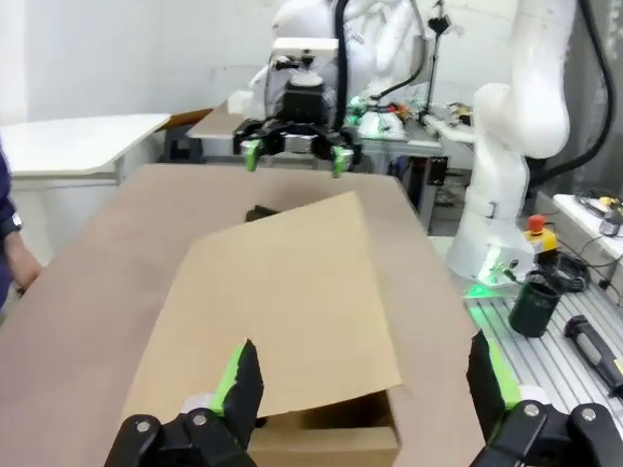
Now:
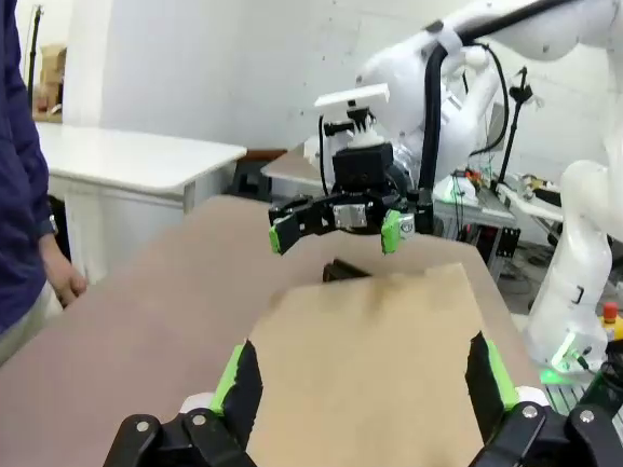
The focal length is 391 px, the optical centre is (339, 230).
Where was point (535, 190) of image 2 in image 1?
[461, 117]
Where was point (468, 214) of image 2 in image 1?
[394, 147]
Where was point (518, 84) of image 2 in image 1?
[437, 15]
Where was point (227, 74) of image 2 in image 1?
[145, 44]
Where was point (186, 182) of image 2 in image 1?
[115, 158]
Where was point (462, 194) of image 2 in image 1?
[388, 129]
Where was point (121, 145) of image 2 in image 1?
[50, 133]
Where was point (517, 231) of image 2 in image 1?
[444, 158]
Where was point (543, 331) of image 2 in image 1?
[466, 248]
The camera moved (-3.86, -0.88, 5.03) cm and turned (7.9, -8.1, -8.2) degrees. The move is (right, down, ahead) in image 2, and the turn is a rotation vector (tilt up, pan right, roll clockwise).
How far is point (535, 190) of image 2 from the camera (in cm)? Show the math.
Same point in image 1: (461, 117)
Lens distortion: too large to triangulate
Depth ≈ 175.7 cm
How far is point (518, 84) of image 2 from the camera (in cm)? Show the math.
Same point in image 1: (437, 15)
Lens distortion: too large to triangulate
Depth ≈ 189.9 cm
